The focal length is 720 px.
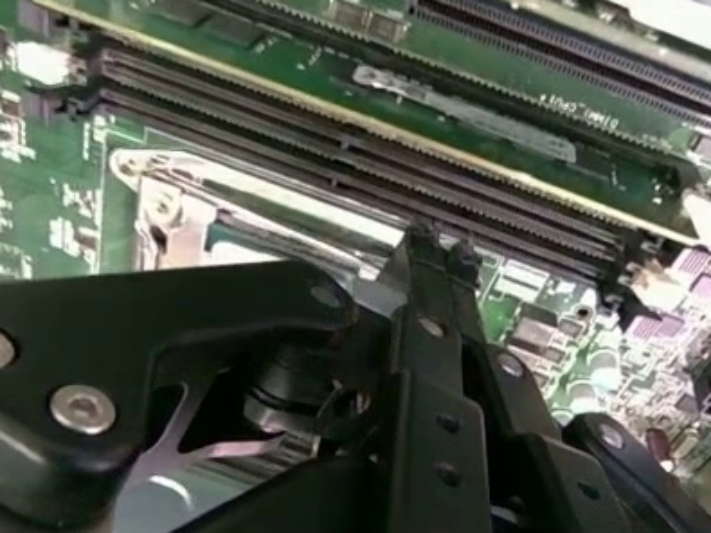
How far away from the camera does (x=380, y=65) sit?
15.4 cm

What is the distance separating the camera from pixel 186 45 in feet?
0.447

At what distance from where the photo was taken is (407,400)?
91 millimetres

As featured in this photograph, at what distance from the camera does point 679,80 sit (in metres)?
0.141

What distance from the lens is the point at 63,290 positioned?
0.283 ft

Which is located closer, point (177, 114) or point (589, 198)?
point (589, 198)

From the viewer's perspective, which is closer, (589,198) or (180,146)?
(589,198)

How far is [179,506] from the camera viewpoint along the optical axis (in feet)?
0.816

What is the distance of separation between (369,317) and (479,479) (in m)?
0.045

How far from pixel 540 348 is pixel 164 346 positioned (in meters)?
0.127

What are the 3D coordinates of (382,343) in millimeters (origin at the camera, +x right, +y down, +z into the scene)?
(4, 13, 118)

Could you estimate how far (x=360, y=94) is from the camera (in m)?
0.141

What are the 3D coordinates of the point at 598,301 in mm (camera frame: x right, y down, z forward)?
(58, 9, 170)

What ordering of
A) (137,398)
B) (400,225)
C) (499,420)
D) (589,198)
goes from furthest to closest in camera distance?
(400,225)
(589,198)
(499,420)
(137,398)

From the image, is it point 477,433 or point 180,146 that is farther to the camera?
point 180,146

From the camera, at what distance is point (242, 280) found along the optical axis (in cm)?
10.6

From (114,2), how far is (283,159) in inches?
2.00

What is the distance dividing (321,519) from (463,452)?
20mm

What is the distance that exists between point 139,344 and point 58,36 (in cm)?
10.2

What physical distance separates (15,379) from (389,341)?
2.37 inches

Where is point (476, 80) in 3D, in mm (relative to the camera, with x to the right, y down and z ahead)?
(27, -41, 160)

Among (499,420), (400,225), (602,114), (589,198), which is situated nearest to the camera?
(499,420)

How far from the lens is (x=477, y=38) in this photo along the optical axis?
5.71 inches
